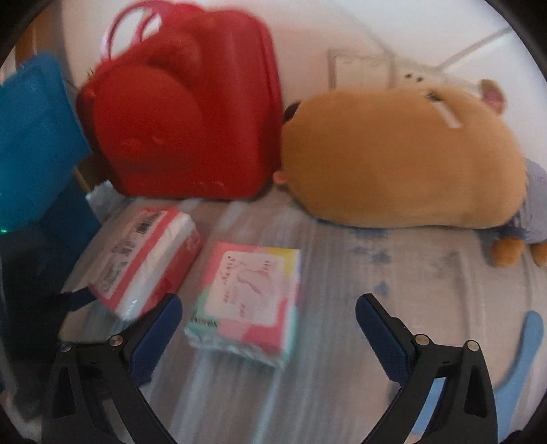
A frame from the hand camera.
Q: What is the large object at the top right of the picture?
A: It is a plump brown stuffed toy lying on the table.
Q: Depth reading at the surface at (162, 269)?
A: 15.8 centimeters.
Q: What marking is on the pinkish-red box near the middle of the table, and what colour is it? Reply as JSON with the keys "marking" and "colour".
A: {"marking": "printed lettering or design", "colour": "white"}
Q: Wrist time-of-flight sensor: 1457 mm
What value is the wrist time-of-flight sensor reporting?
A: 1457 mm
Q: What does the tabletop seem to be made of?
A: It seems to be made of wood, or a surface with a wood look.
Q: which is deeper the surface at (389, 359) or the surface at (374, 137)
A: The surface at (374, 137).
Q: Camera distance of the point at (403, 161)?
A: 12.6 centimeters.
